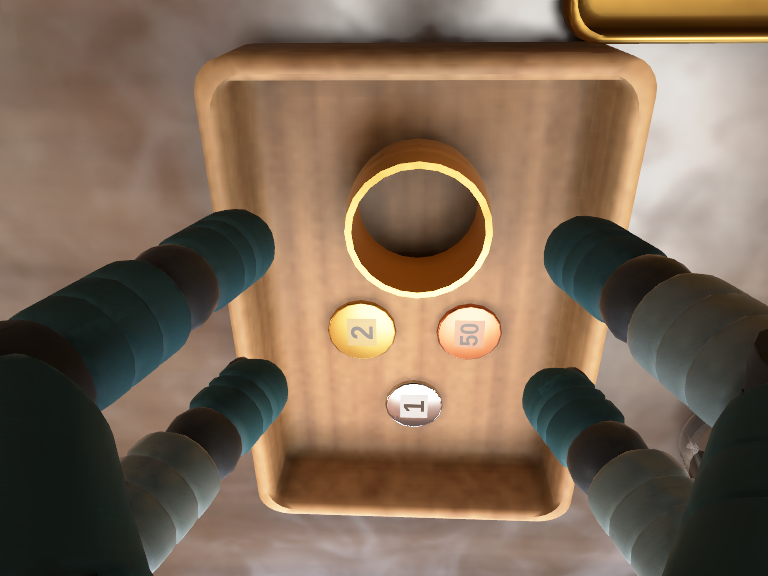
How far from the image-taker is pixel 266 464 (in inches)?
8.54

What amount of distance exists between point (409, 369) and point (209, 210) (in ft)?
0.314

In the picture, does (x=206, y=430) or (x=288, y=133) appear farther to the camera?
(x=288, y=133)

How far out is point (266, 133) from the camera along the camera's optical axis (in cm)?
18.5

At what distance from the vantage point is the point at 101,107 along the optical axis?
189 mm

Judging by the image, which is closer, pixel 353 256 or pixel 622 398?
pixel 353 256

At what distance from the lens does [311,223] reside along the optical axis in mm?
199

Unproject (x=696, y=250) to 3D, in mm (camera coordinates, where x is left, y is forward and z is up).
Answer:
(-110, 204, 13)

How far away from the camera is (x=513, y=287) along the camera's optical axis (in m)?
0.208

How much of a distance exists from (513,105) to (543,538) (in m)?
0.208

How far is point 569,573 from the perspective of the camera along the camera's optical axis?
0.291 m

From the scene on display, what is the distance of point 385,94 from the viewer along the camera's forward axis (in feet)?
0.582

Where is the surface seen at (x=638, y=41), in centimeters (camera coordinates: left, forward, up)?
(-7.1, 16.2, 6.9)

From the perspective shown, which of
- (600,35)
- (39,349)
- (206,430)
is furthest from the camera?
(600,35)

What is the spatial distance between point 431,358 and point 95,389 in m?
0.156

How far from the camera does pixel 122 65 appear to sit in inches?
7.19

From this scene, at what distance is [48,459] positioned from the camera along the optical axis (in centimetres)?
5.5

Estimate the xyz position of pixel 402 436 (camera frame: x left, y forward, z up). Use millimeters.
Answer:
(-8, 244, -63)

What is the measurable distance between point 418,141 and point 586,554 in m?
0.223

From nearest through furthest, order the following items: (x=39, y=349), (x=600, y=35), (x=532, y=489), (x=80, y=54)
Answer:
1. (x=39, y=349)
2. (x=600, y=35)
3. (x=80, y=54)
4. (x=532, y=489)

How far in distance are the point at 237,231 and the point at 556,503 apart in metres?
0.172
